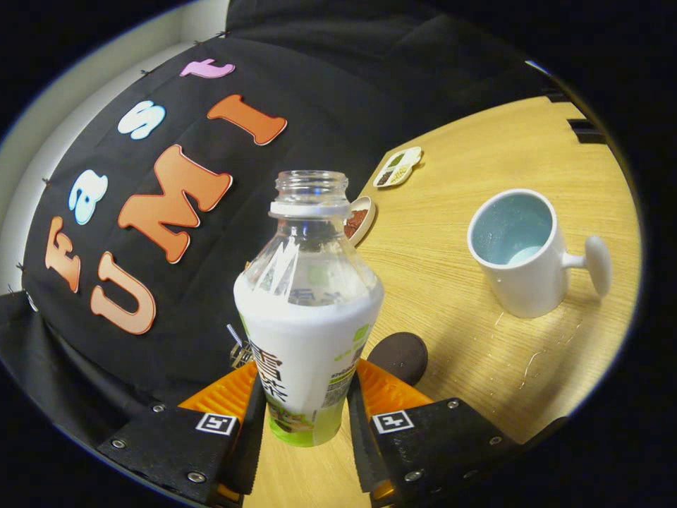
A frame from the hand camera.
- dist the spot at <241, 415> to the spot at <158, 293>?
1: 19.7 cm
2: 73.7 cm
3: 38.1 cm
- 2: 73.7 cm
- dist the desk at <484, 339> to the bottle at <307, 317>?
1: 109.7 cm
2: 25.8 cm
3: 53.2 cm
- 2: 25.8 cm
- dist the spot at <454, 125> to the spot at <345, 370>?
1: 79.8 cm
2: 160.3 cm
3: 19.8 cm
4: 39.7 cm
- 1: 79.8 cm
- dist the spot at <319, 328> to the spot at <321, 181>?
1: 8.5 cm
2: 12.4 cm
3: 5.9 cm
4: 4.0 cm
- 3: 5.9 cm
- how far away is the spot at <158, 293> from the camera in this shot
1: 31.3 cm
2: 57.2 cm
- 2: 57.2 cm
- Camera-to-bottle at <307, 317> range?
1: 7.0 cm
2: 15.6 cm
3: 10.4 cm
- 1: 7.0 cm
- How far is the desk at <484, 339> from where the picture was taken?
1: 171.3 cm
2: 22.0 cm
3: 86.5 cm
4: 43.6 cm
- 2: 22.0 cm
